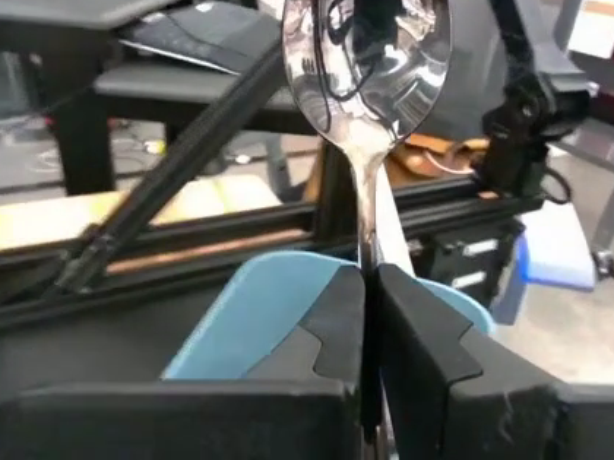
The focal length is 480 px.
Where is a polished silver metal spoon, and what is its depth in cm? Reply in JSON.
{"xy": [367, 16], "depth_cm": 10.8}
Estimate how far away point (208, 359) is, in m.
0.235
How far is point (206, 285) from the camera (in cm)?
36.9
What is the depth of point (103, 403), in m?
0.035
